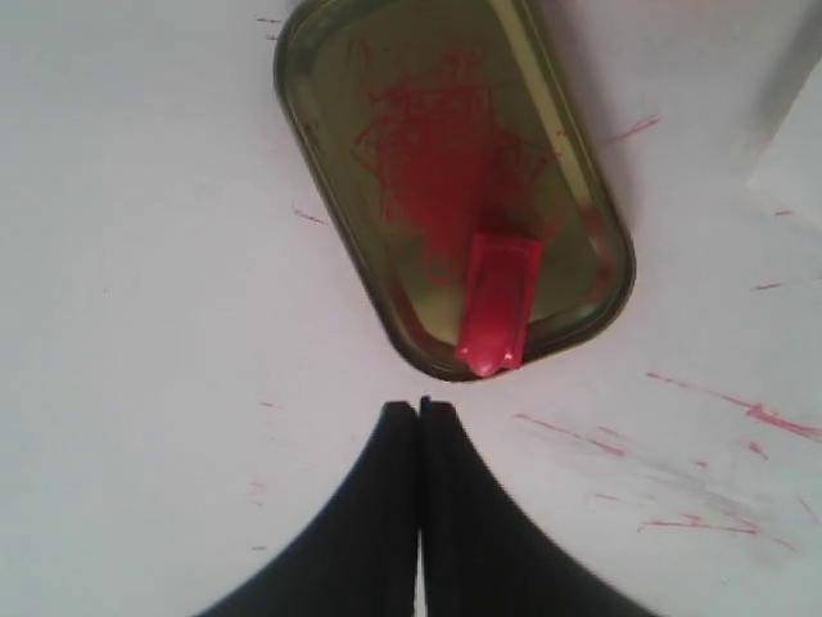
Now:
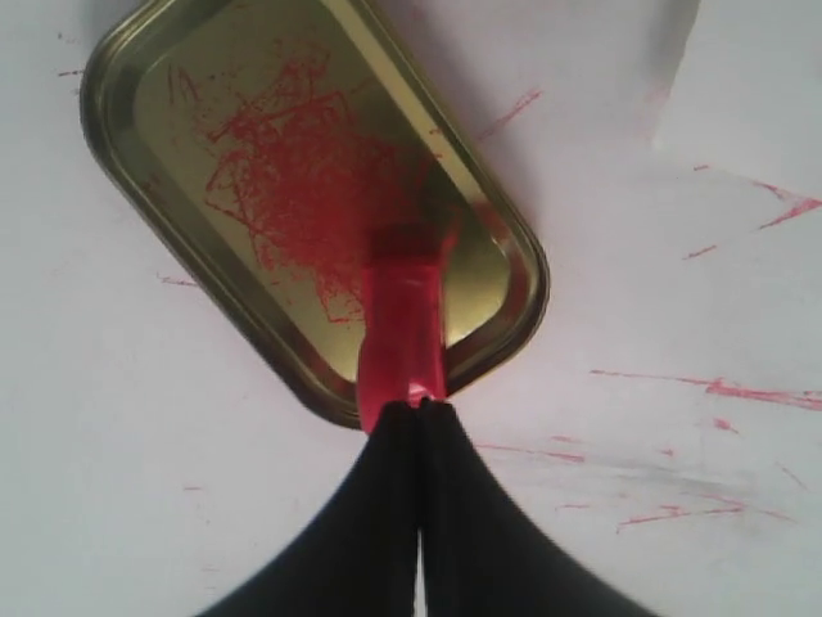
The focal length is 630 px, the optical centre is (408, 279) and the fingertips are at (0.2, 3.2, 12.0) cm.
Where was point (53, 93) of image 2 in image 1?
[249, 36]
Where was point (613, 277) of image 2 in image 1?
[687, 291]
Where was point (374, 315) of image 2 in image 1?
[477, 276]
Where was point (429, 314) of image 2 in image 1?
[524, 288]
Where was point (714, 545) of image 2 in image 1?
[724, 562]
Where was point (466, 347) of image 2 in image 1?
[544, 327]
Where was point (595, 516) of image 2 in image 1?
[621, 510]
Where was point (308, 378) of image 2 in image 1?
[398, 326]
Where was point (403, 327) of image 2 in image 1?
[502, 290]
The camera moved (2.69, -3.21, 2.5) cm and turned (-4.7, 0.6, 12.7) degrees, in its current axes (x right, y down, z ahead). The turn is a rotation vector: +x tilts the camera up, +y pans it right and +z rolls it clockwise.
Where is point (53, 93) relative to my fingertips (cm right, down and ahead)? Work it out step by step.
In image 1: (249, 36)
Lens distortion: small
Corrected for the turn = (249, 36) rotated by (4.7, -0.6, -12.7) degrees = (179, 18)
Parallax in x = 179 - 53 = 126 px
Pixels from centre = 179 - 408 = -229 px
Depth = (focal length * move right - pixels from centre * move ahead) / parallax = (630 * 2.69 - (-229) * 2.5) / 126 = (1694.7 - (-572.5)) / 126 = 2267.2 / 126 = 18.0 cm
Right of the camera = (x - centre x) * depth / focal length = (53 - 408) * 18.0 / 630 = -10.1 cm
Down from the camera = (y - centre y) * depth / focal length = (93 - 279) * 18.0 / 630 = -5.3 cm
From the fingertips = (right, down, depth) - fingertips = (-10.1, -5.3, 18.0) - (0.2, 3.2, 12.0) = (-10.3, -8.5, 6.0) cm
Between the fingers? no
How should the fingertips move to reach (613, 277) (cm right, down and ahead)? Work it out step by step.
In image 1: (687, 291)
Lens distortion: small
Corrected for the turn = (687, 291) rotated by (4.7, -0.6, -12.7) degrees = (671, 179)
Parallax in y = 179 - 277 = -98 px
Pixels from centre = 179 - 279 = -100 px
Depth = (focal length * move down - pixels from centre * move ahead) / parallax = (630 * (-3.21) - (-100) * 2.5) / (-98) = (-2022.3 - (-250)) / (-98) = -1772.3 / (-98) = 18.1 cm
Right of the camera = (x - centre x) * depth / focal length = (613 - 408) * 18.1 / 630 = 5.9 cm
Down from the camera = (y - centre y) * depth / focal length = (277 - 279) * 18.1 / 630 = -0.1 cm
From the fingertips = (right, down, depth) - fingertips = (5.9, -0.1, 18.1) - (0.2, 3.2, 12.0) = (5.7, -3.3, 6.1) cm
Between the fingers? no
